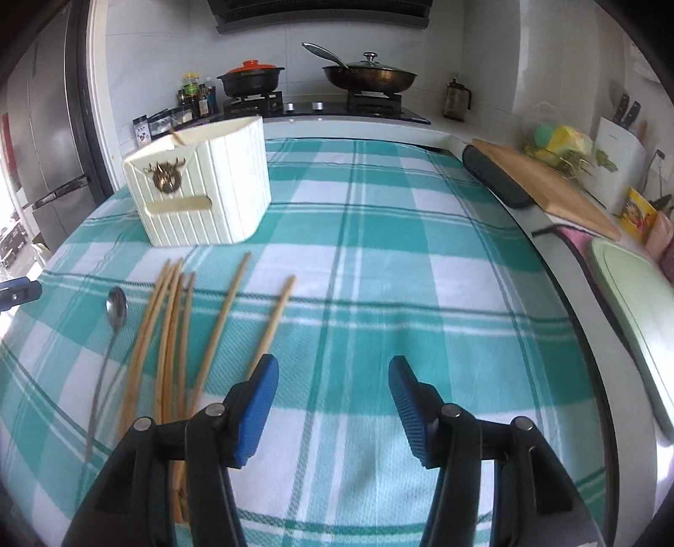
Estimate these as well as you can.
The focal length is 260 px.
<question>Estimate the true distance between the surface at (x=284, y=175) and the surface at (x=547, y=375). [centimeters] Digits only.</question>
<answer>45.8</answer>
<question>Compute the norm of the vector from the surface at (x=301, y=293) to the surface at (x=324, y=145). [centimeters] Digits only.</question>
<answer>46.1</answer>
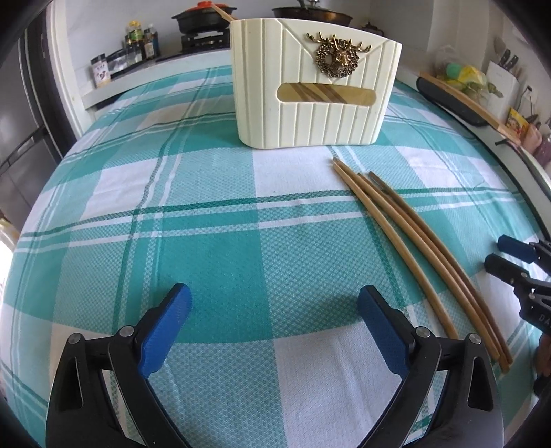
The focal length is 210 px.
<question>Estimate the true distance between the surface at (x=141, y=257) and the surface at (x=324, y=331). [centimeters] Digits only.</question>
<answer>12.3</answer>
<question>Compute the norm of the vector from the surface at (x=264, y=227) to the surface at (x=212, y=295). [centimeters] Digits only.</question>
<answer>5.5</answer>
